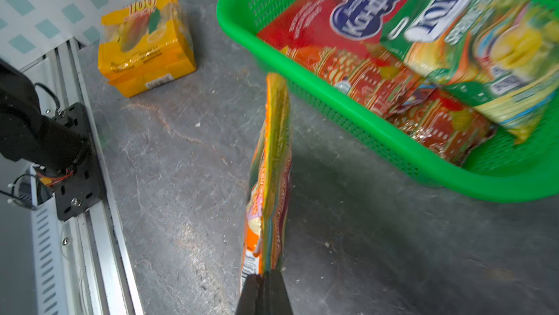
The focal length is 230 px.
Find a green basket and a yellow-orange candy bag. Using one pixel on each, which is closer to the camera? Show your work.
Green basket: at (530, 171), depth ≈ 17.1 cm
Yellow-orange candy bag: at (145, 52), depth ≈ 34.0 cm
Compare the depths: 17.1 < 34.0
Closer to the camera: green basket
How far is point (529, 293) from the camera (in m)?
0.200
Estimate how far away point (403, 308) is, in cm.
21.3
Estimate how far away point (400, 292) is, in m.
0.218
